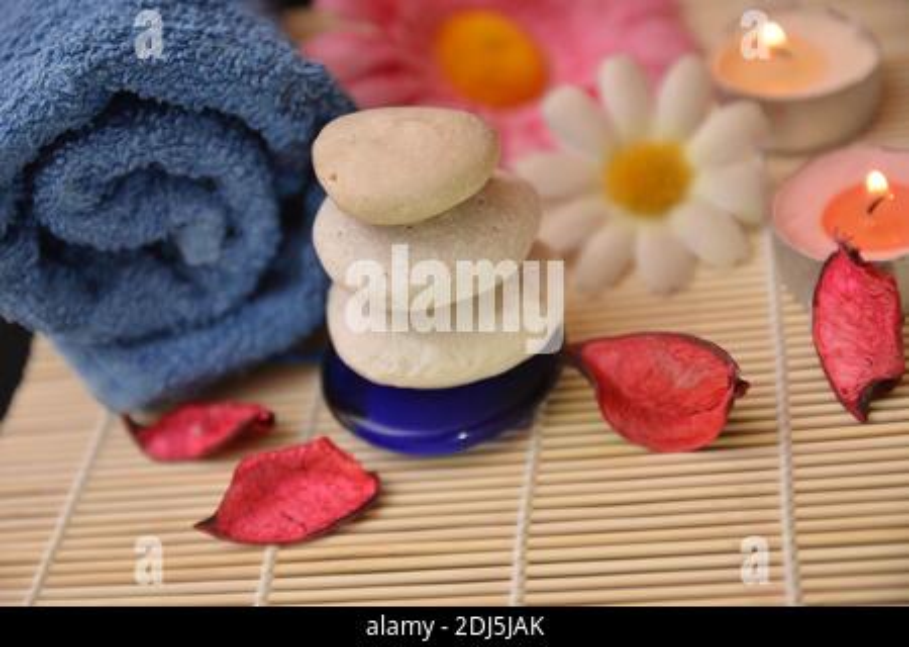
Q: How long is the top smooth stone located at [405, 162] from one end to the other (cm)?
A: 3.3 cm
Q: What's the straight distance from the bottom stone located at [437, 407] over to the white daisy flower located at [649, 176] (cm)?
A: 7.9 cm
Q: Grasp planning: width of the stack of stones located at [423, 219] (cm)?
A: 4.2 cm
Q: What's the minimum gripper opening that fits around the white daisy flower located at [649, 176] (cm)?
A: 5.1 cm
Q: how wide would u say the tealight candle located at [804, 75] is
Use cm.
A: 3.8 cm
Q: I want to know how far the stack of stones located at [423, 219] is from the tealight candle located at [804, 75]. Use cm.
A: 11.9 cm
Q: Which sits in front relative to the camera, the white daisy flower located at [649, 176] or the stack of stones located at [423, 219]?
A: The stack of stones
